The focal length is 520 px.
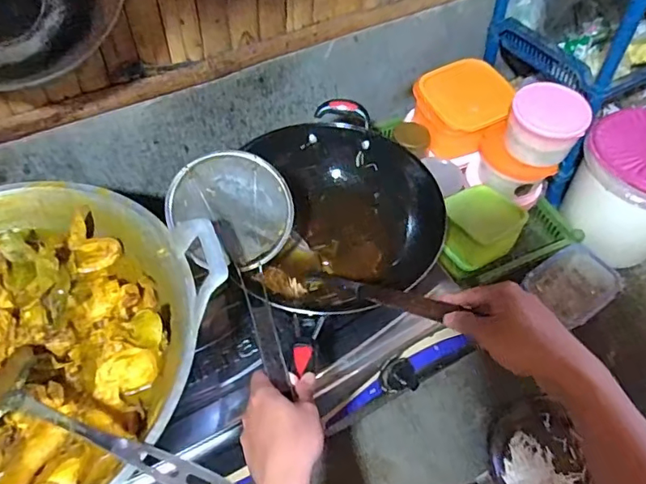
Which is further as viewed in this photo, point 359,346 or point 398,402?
point 398,402

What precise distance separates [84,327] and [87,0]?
0.350 metres

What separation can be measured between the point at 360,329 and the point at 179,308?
24.6 centimetres

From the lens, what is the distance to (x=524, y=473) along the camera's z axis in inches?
28.04

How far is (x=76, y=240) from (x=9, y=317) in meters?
0.117

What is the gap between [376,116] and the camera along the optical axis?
3.307 feet

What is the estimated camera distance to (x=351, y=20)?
0.819 meters

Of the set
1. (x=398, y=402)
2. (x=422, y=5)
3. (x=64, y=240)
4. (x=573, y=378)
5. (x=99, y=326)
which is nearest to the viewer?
(x=573, y=378)

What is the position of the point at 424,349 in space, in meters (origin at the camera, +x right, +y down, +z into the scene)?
(0.143, 0.150, 0.736)

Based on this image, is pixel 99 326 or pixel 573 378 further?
pixel 99 326

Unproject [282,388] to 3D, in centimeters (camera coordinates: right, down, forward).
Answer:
(-4.0, 14.3, 51.1)

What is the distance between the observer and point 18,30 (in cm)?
46.9

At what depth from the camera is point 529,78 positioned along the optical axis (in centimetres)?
104.2

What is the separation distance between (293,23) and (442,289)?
447mm

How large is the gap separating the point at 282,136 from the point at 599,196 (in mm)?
574

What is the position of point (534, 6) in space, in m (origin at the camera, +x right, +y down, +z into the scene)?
(0.365, -0.406, 0.904)

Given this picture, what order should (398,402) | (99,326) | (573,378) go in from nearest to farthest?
(573,378) < (99,326) < (398,402)

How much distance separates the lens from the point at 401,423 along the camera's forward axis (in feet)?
2.514

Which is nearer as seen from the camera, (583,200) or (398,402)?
(398,402)

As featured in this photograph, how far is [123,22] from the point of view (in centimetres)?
65.3

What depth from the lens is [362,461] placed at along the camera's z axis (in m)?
0.735

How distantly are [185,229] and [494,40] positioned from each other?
2.328ft

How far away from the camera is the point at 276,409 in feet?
1.546
